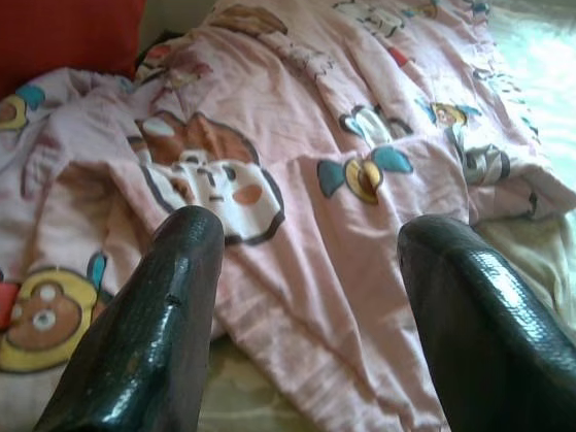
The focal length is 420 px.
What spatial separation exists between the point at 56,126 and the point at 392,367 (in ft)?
1.36

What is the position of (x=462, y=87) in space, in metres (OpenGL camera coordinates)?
(0.333, 0.248, -0.792)

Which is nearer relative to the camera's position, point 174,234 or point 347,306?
point 174,234

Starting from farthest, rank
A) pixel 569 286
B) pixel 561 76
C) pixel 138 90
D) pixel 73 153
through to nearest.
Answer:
pixel 561 76
pixel 138 90
pixel 569 286
pixel 73 153

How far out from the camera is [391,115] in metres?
0.66

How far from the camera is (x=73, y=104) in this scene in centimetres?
51.0

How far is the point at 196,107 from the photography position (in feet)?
1.92

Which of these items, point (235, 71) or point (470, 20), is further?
point (470, 20)

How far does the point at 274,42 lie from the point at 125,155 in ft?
1.43

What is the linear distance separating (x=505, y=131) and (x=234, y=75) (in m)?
0.46

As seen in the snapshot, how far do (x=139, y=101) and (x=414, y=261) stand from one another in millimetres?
608

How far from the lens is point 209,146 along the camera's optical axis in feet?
1.75

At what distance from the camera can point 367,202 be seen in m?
0.42

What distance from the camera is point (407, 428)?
1.080 ft

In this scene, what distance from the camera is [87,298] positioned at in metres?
0.30

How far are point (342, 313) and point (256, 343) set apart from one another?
8.1 cm

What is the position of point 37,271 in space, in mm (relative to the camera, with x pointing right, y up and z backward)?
(-184, -41, -299)

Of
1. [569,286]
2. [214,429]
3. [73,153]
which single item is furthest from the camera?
[569,286]

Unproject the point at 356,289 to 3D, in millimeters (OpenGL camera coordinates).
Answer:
(62, -68, -385)

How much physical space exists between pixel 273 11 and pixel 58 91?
0.55m

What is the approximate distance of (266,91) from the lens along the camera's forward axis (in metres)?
0.65

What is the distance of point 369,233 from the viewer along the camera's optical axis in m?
0.40

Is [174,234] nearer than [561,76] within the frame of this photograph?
Yes
